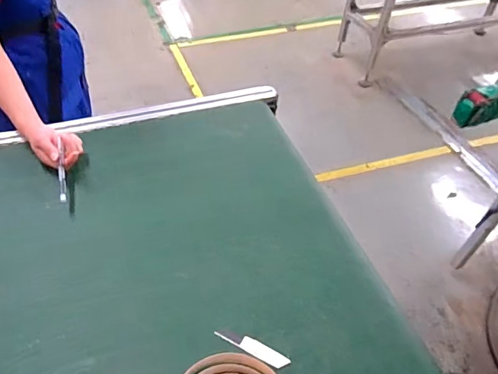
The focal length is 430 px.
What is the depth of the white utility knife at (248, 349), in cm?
59.2
